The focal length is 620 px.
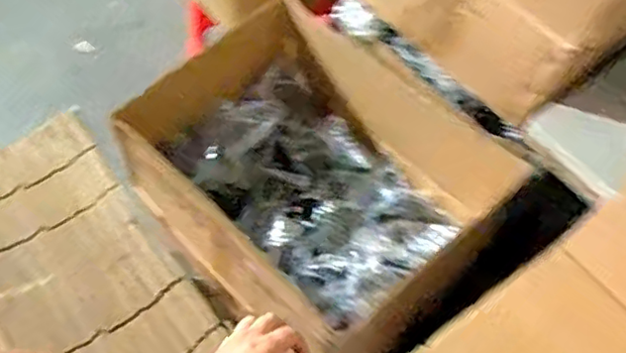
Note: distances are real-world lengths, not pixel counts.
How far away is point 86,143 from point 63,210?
0.158 m

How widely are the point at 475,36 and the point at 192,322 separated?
2.168 feet

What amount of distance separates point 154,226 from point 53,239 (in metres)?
0.198

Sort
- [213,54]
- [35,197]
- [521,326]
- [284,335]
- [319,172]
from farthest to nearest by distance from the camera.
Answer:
[35,197]
[319,172]
[213,54]
[521,326]
[284,335]

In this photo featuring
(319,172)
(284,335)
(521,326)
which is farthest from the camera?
(319,172)

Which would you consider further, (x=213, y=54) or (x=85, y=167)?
(x=85, y=167)

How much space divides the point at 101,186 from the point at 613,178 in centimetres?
86.0

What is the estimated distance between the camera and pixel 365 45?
986 millimetres

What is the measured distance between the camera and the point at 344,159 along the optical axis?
1053mm

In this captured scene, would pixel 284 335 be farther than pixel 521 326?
No

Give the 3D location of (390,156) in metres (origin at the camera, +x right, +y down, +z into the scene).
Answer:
(0.133, -0.035, 1.107)

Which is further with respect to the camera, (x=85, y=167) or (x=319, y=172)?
(x=85, y=167)

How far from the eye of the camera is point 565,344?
0.793m

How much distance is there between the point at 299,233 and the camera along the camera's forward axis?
100.8 centimetres

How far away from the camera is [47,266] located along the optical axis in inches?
42.99

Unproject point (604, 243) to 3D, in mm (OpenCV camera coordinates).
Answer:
(348, 81, 784)

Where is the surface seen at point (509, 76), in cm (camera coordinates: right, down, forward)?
(26.8, -13.6, 89.4)

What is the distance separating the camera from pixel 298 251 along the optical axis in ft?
3.305

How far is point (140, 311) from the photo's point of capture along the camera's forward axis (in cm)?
105.8

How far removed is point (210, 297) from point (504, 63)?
2.015 ft

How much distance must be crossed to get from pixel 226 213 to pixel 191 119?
0.564 feet

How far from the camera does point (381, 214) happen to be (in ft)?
3.485

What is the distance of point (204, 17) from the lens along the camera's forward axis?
1.451 meters
